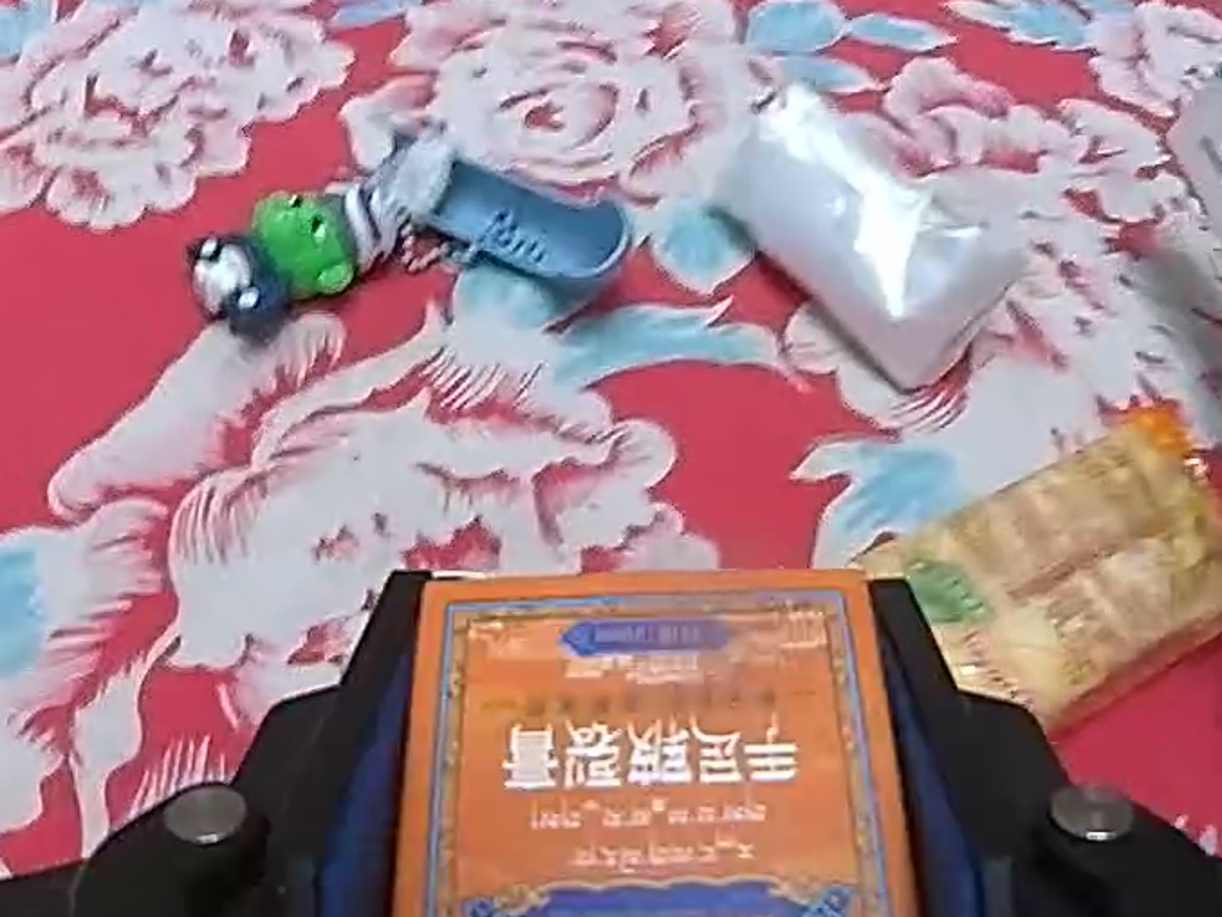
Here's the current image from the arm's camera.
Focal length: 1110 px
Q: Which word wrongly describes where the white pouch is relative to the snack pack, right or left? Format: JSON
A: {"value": "right"}
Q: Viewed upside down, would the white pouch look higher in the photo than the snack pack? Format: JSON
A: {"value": "no"}
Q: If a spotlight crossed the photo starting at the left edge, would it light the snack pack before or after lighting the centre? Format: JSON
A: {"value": "after"}
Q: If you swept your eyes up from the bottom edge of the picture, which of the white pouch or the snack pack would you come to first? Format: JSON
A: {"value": "the snack pack"}
